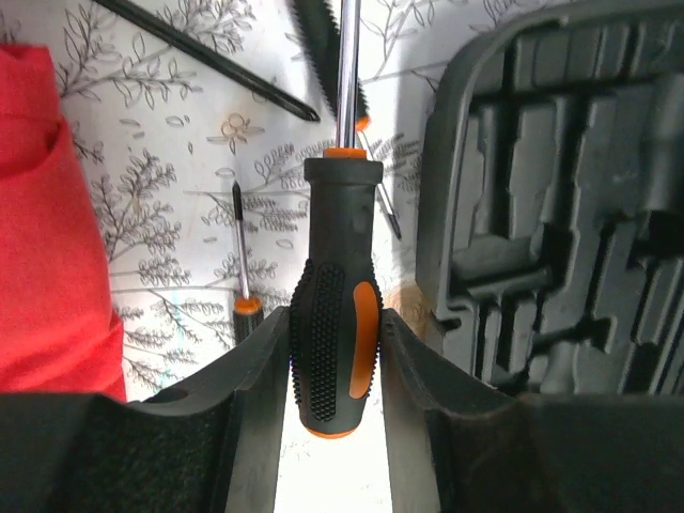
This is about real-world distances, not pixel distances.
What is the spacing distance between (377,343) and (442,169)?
0.206 feet

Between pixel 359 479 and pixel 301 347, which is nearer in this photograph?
pixel 301 347

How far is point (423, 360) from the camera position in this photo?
0.311 ft

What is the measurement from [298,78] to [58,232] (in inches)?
3.56

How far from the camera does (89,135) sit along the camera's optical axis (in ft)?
0.44

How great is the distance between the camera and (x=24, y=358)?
0.456 ft

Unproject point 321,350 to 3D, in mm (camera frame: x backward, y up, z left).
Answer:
(-130, -27, 7)

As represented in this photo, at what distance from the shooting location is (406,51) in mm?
149

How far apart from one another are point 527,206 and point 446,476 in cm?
12.6

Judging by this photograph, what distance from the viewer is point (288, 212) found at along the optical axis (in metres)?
0.16

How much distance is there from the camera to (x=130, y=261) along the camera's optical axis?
6.14 inches

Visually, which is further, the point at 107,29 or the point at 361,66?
the point at 361,66

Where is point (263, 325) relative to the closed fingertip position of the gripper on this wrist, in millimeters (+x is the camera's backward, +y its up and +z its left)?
(27, 0, 20)

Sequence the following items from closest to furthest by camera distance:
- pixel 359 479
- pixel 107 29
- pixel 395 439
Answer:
pixel 395 439 < pixel 107 29 < pixel 359 479

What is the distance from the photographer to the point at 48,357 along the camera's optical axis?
14.3 centimetres

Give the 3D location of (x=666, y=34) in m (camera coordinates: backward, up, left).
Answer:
(-0.163, 0.090, -0.128)

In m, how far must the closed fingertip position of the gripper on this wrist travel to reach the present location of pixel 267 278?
0.04

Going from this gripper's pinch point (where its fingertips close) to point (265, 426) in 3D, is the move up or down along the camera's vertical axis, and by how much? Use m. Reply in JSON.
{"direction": "down", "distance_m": 0.020}

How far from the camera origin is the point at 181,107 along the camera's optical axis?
0.14 m

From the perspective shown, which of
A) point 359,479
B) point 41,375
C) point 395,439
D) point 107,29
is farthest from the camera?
point 359,479

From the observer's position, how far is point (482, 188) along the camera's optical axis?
153mm

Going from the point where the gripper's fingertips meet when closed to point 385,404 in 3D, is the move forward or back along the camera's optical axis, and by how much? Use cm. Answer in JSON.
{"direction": "back", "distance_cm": 2.5}

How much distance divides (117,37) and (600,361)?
0.27 m

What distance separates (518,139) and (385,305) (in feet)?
0.30

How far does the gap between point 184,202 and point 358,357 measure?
8.4cm

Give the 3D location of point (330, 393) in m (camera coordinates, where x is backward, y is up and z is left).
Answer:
(-0.133, -0.042, 0.004)
